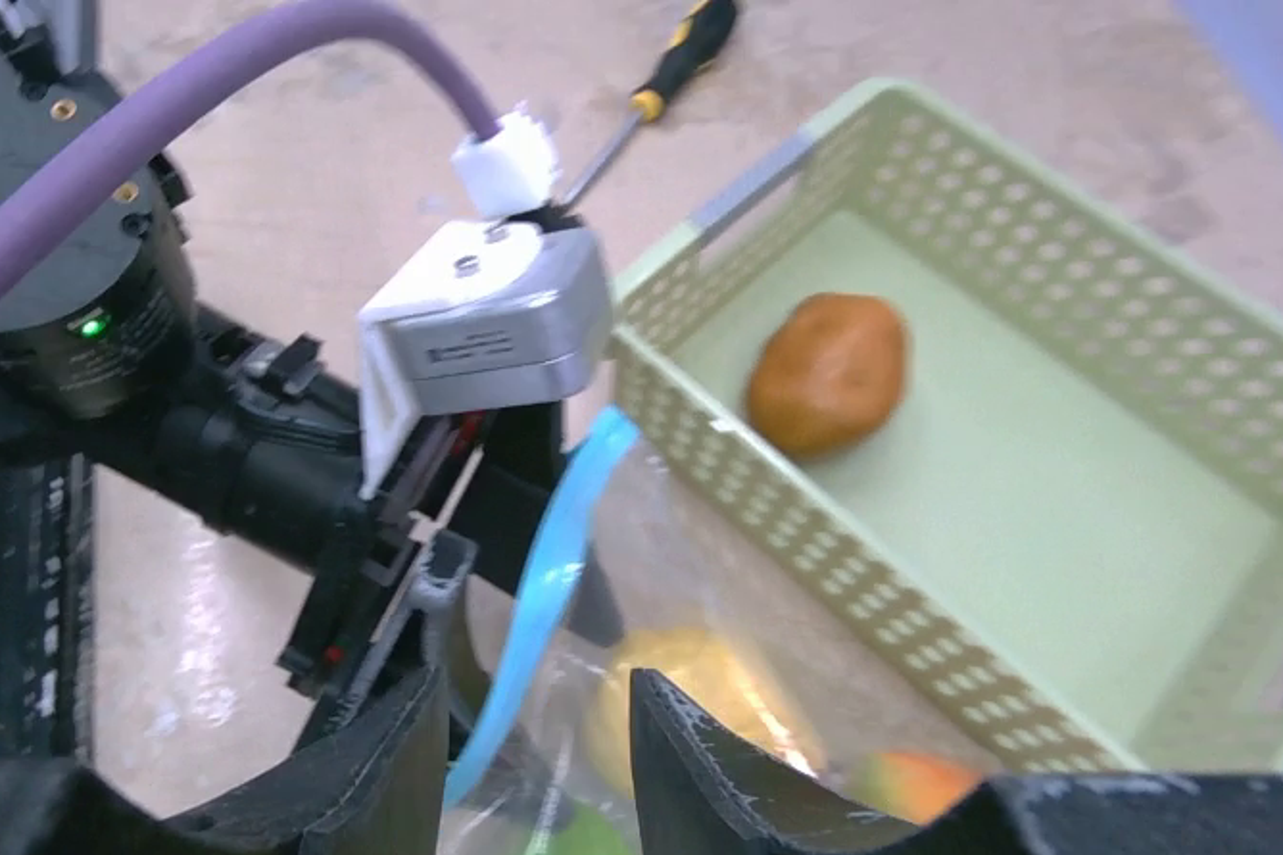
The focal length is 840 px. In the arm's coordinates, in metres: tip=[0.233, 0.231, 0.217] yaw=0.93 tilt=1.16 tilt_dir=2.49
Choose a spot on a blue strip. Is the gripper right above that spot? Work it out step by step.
Blue strip: pixel (556, 561)
Where the gripper would land: (529, 776)
Gap right in the picture ≈ 0.007 m
Gap up in the picture ≈ 0.046 m
Picture right, in the arm's axes = (cos(yaw), sin(yaw)) = (cos(0.93), sin(0.93)) = (0.598, 0.802)
Picture up, in the arm's axes = (-sin(yaw), cos(yaw)) = (-0.802, 0.598)
Move = gap right × picture right + gap up × picture up = 0.007 × (0.598, 0.802) + 0.046 × (-0.802, 0.598) = (-0.033, 0.033) m
New position = tip + move = (0.233, 0.231) + (-0.033, 0.033) = (0.200, 0.264) m
Distance to move = √((-0.033)² + 0.033²) = 0.047 m
Lined up (within 0.02 m)? 0.047 ≥ 0.02, so no
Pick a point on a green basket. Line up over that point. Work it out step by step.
Green basket: pixel (1070, 542)
Where the gripper would land: (529, 776)
Gap right in the picture ≈ 0.253 m
Gap up in the picture ≈ 0.100 m
Picture right, in the arm's axes = (cos(yaw), sin(yaw)) = (cos(0.93), sin(0.93)) = (0.598, 0.802)
Picture up, in the arm's axes = (-sin(yaw), cos(yaw)) = (-0.802, 0.598)
Move = gap right × picture right + gap up × picture up = 0.253 × (0.598, 0.802) + 0.100 × (-0.802, 0.598) = (0.071, 0.263) m
New position = tip + move = (0.233, 0.231) + (0.071, 0.263) = (0.304, 0.494) m
Distance to move = √(0.071² + 0.263²) = 0.272 m
Lined up before the move (within 0.02 m)? 0.272 ≥ 0.02, so no
